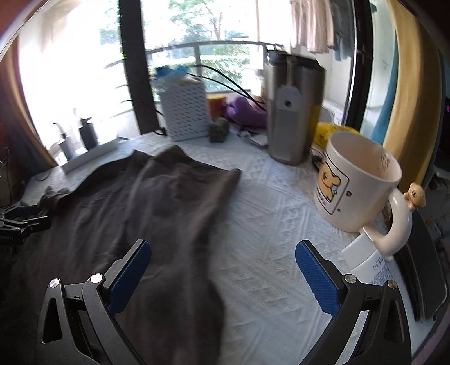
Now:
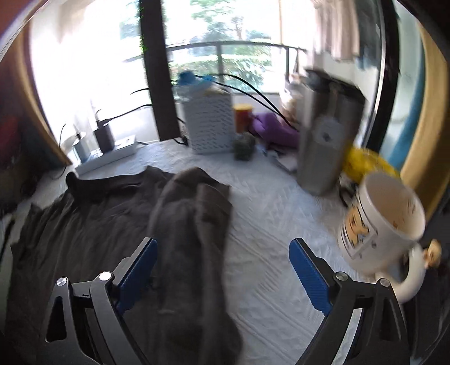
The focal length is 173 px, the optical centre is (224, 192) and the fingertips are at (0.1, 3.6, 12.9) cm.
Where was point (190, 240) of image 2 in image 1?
[167, 207]
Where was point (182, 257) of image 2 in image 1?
[160, 220]
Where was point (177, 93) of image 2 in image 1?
[154, 87]
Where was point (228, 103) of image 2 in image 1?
[201, 91]
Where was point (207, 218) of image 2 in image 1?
[183, 187]
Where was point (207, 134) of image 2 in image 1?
[183, 121]
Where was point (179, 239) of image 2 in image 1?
[156, 206]
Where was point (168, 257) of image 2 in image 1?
[145, 222]
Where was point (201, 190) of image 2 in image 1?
[178, 169]
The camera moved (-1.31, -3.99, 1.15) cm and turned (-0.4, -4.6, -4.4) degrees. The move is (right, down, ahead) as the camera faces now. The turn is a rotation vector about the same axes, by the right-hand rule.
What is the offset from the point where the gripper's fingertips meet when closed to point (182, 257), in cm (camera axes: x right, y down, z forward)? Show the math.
In image 1: (160, 220)
Lens distortion: small
Without the rotation = (160, 220) rotated by (0.4, 4.6, 4.4) degrees = (174, 214)
Parallax in y = 214 - 257 = -43 px
Pixels from centre = 214 - 192 = 22 px
Depth = (focal length × move down - pixels from centre × move ahead) / parallax = (173 × (-3.99) - 22 × 1.15) / (-43) = (-690.27 - 25.3) / (-43) = -715.57 / (-43) = 16.6 cm
Right of the camera ≈ -4.2 cm
Down from the camera ≈ 6.6 cm
From the fingertips = (right, down, depth) - fingertips = (-4.2, 6.6, 16.6) - (0.1, 3.6, 12.9) = (-4.3, 3.0, 3.7) cm
Between the fingers? no
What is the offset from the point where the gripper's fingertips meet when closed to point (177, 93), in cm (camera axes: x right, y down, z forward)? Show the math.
In image 1: (154, 87)
Lens distortion: too large to triangulate
Depth ≈ 26.8 cm
Right of the camera ≈ -8.5 cm
Down from the camera ≈ -17.9 cm
From the fingertips = (right, down, depth) - fingertips = (-8.5, -17.9, 26.8) - (0.1, 3.6, 12.9) = (-8.6, -21.5, 13.9) cm
Between the fingers? no
